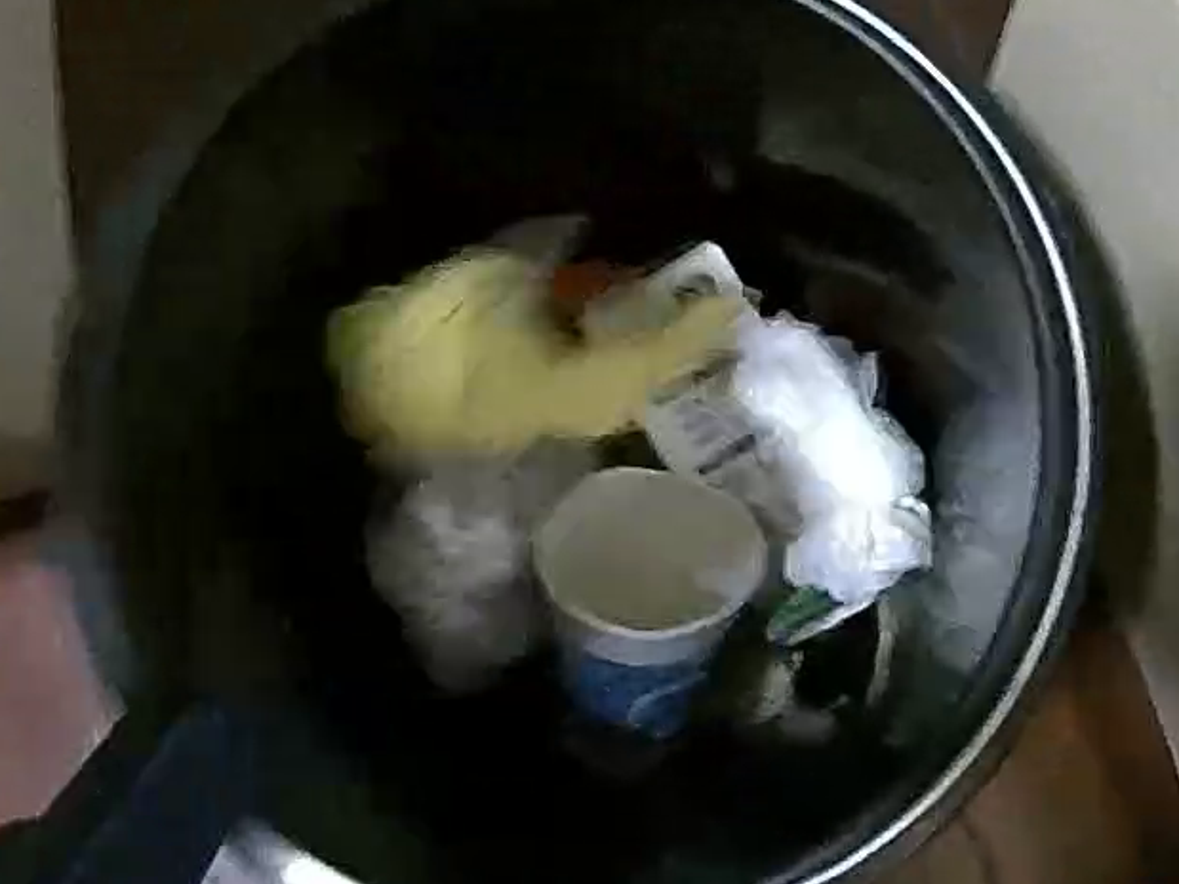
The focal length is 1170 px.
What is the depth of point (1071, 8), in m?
0.25
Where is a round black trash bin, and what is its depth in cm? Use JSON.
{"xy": [659, 82], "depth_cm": 33.4}
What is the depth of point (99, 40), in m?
0.56
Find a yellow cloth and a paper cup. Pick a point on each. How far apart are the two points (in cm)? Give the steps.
Yellow cloth: at (458, 359), depth ≈ 33.9 cm
Paper cup: at (648, 564), depth ≈ 35.2 cm
Offset across the image ≈ 8.4 cm
Depth offset = 35.2 − 33.9 = 1.3 cm
Distance = √(offset across the image² + depth offset²) = √(8.4² + 1.3²) = 8.5 cm
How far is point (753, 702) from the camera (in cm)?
42.0
